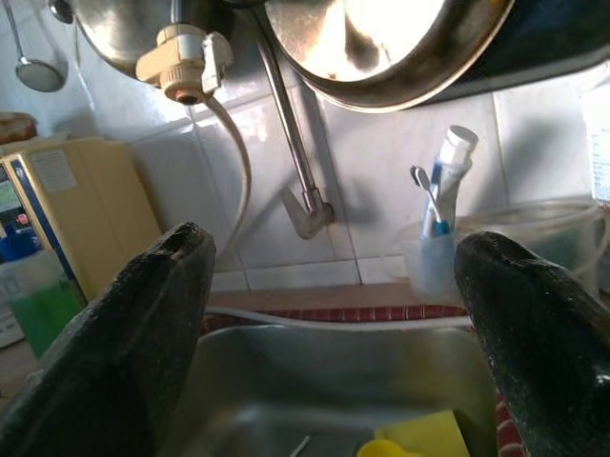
Operator: Less than 4cm between the lens and the spot at pixel 194,288?
Robot: no
Operator: Guess how far the spot at pixel 602,124 is from the lens. [centimeters] Leave out the unit.
Robot: 32
Operator: Is it the case that the spot at pixel 518,164 is closer to the camera than the spot at pixel 294,108?
Robot: yes
Operator: Does the spot at pixel 479,26 lie farther from the camera than the spot at pixel 569,122?
Robot: no
